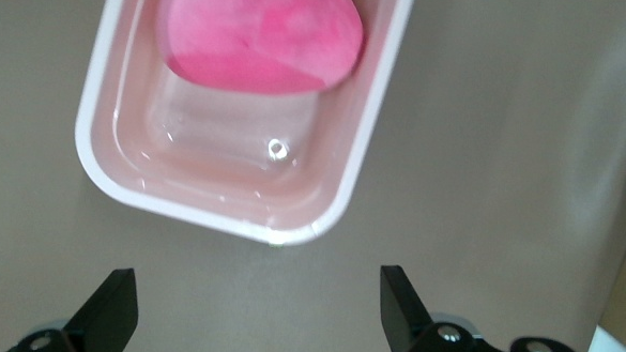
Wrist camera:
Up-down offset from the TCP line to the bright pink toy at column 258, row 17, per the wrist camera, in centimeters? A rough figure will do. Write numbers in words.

Up by twelve centimetres

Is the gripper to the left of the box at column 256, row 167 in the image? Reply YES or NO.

NO

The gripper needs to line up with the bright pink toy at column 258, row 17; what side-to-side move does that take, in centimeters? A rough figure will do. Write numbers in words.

Left by one centimetre

